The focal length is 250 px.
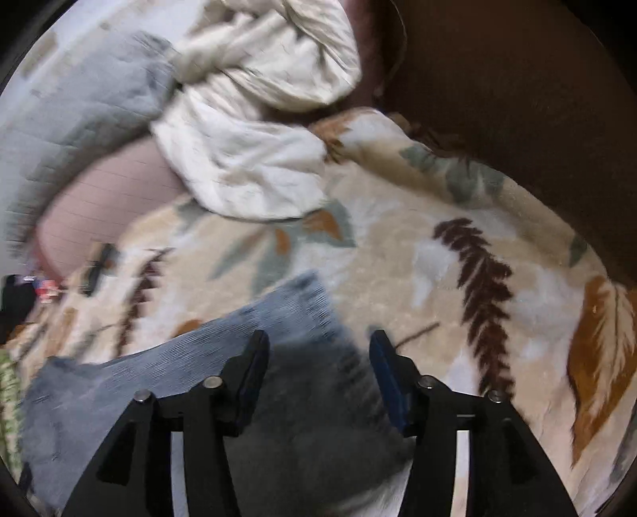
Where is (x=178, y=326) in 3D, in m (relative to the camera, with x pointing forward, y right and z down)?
(0.212, -0.140, 0.054)

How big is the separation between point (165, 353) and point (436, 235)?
0.878 ft

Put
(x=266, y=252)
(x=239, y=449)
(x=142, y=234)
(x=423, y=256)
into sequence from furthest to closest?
(x=142, y=234) > (x=266, y=252) > (x=423, y=256) > (x=239, y=449)

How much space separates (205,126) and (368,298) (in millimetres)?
334

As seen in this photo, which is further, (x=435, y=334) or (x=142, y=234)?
(x=142, y=234)

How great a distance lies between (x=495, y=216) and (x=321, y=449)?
25.2cm

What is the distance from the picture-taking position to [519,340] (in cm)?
13.3

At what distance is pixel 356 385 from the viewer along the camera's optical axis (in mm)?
143

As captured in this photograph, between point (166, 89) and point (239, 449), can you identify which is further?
point (166, 89)

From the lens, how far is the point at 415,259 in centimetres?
19.8

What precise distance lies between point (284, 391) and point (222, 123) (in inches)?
13.75

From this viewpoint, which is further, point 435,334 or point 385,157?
point 385,157

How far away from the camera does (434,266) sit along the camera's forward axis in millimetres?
186

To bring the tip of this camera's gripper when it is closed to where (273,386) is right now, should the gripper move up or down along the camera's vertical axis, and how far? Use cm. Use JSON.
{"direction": "down", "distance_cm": 4.0}

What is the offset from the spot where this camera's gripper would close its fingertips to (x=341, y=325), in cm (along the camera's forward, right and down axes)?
(4.9, 1.7, 0.3)

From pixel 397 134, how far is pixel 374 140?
0.116 ft

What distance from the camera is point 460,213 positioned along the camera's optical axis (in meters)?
0.21

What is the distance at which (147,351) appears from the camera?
0.586 ft

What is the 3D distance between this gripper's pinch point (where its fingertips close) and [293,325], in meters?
0.05

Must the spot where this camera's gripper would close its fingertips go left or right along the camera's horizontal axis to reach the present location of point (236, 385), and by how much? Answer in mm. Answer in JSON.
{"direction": "left", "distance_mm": 29}

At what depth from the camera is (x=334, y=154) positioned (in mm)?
300

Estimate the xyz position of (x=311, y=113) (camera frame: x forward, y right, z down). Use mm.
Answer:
(362, -11, -278)

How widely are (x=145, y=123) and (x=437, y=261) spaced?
496 millimetres

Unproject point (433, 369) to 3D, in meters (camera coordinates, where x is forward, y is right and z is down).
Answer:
(0.144, 0.080, 0.066)

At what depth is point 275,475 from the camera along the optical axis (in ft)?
0.38

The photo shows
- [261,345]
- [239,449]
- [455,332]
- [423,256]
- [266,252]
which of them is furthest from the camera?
[266,252]

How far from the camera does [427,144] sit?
0.30 metres
